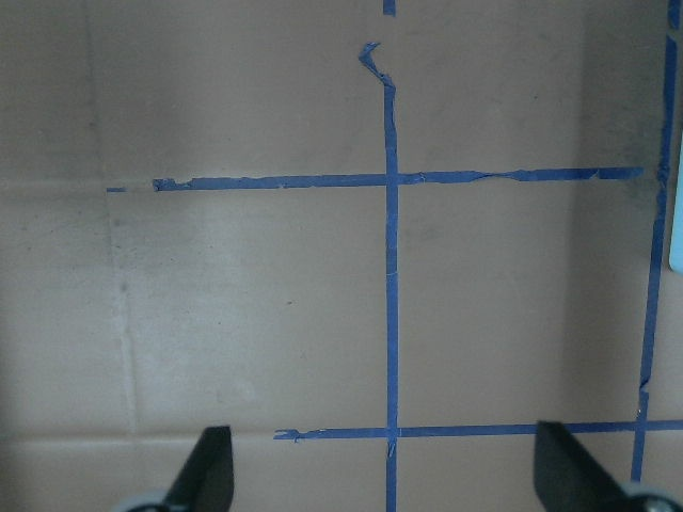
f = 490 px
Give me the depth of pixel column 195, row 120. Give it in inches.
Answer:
16.7
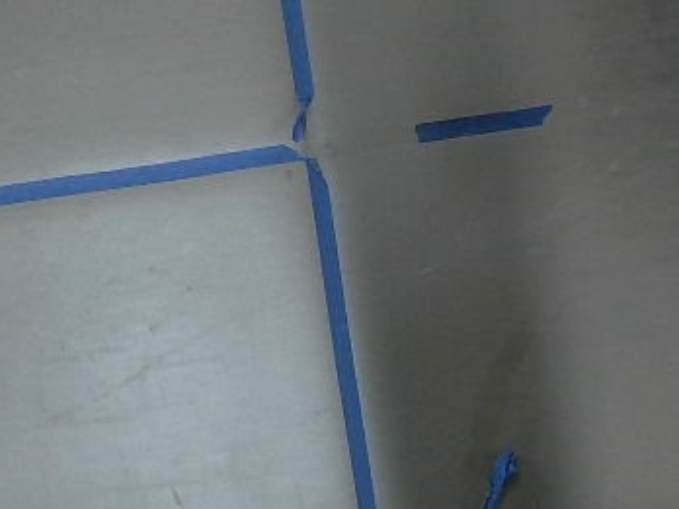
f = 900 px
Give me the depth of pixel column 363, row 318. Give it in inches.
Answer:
19.8
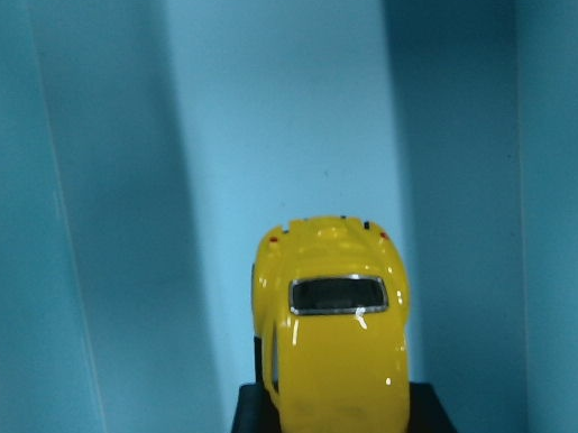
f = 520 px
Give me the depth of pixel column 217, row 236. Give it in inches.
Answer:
9.9
